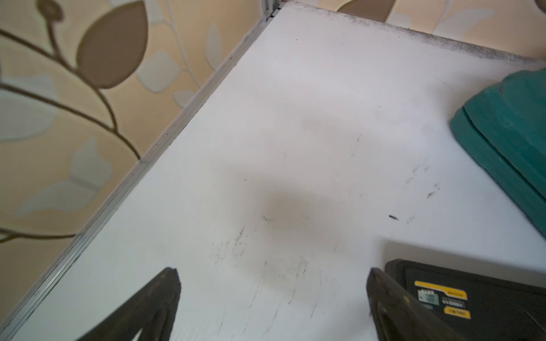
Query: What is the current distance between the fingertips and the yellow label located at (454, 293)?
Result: About 0.161 metres straight-line.
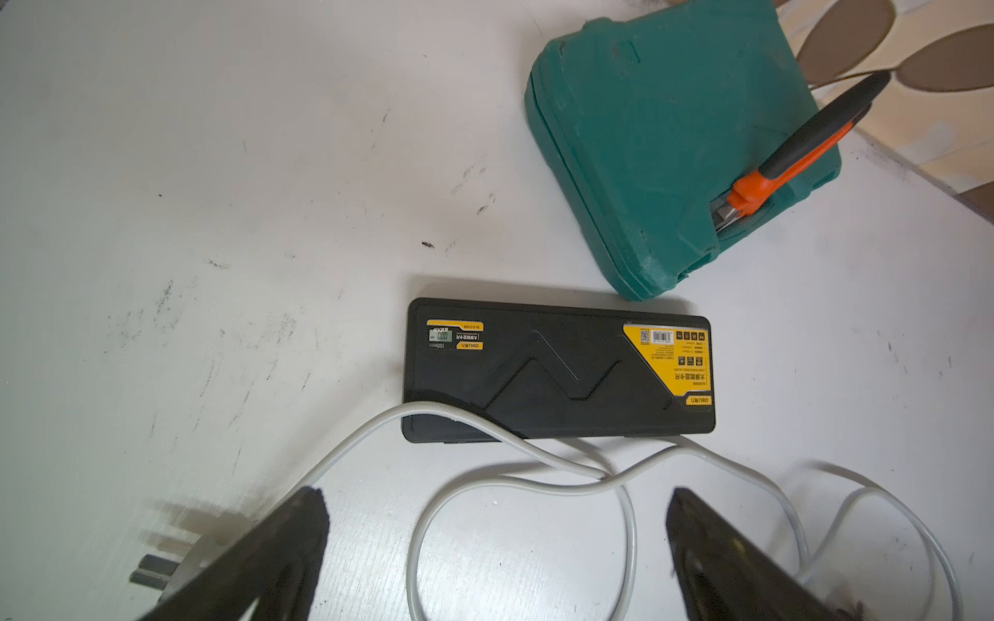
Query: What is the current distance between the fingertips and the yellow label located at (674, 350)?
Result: About 0.229 metres straight-line.
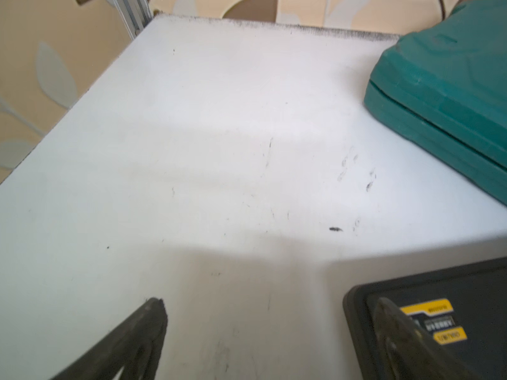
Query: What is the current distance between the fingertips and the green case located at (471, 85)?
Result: About 0.212 metres straight-line.
